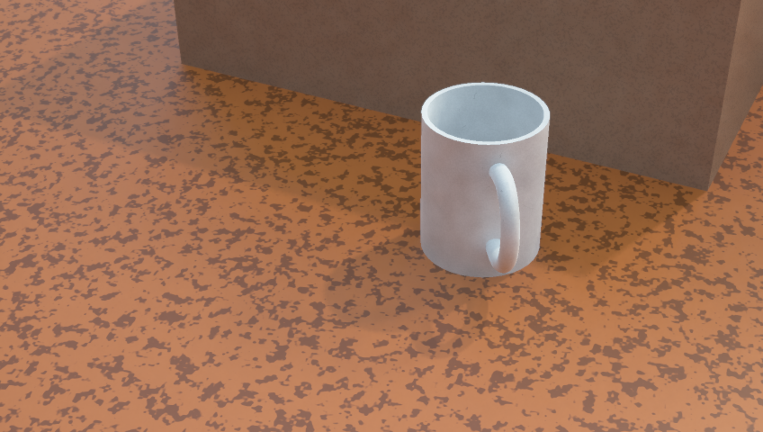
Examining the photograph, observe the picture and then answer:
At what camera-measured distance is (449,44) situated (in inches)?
28.91

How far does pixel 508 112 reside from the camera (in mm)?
642

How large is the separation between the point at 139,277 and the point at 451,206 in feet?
0.590

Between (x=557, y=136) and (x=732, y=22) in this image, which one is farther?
(x=557, y=136)

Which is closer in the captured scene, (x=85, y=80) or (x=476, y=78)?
(x=476, y=78)

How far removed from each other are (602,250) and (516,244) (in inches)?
3.75

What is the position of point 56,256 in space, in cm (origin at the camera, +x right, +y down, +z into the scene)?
(-18.8, 2.3, 65.3)

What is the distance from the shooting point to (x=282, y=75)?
0.815 meters

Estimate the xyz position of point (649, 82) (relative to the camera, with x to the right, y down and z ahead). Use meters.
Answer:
(0.162, -0.081, 0.681)

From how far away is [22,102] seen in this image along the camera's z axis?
2.654 ft

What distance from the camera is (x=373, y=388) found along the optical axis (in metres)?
0.557

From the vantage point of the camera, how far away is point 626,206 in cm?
68.7

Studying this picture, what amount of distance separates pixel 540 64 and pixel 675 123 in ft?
0.299

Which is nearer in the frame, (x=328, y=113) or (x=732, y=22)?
(x=732, y=22)

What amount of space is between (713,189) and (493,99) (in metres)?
0.163

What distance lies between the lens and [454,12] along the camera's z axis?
0.720 metres

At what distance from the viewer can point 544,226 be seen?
2.202ft
